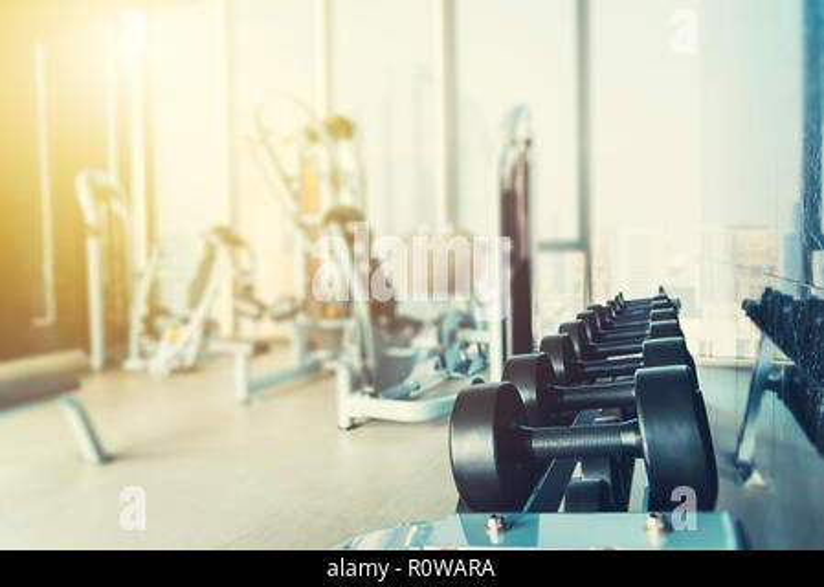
Planning a pinch grasp: is the dumbbell handle near column 584, row 441 narrower than the 2.3 cm finger gap? nope
i need the depth for the dumbbell handle near column 584, row 441
In centimetres, please. 113.7
How long is the dumbbell near column 529, row 450, in centimetres? 30.4
What's the overall length of the dumbbell handle near column 584, row 441, in centimetres? 14.2
